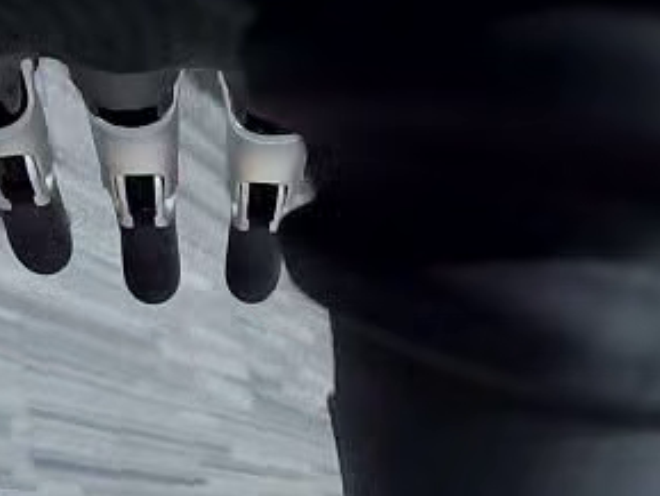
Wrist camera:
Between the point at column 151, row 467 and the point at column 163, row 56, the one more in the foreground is the point at column 163, row 56.
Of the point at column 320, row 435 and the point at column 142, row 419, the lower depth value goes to the point at column 142, row 419.
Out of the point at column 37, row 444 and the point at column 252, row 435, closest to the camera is the point at column 37, row 444.
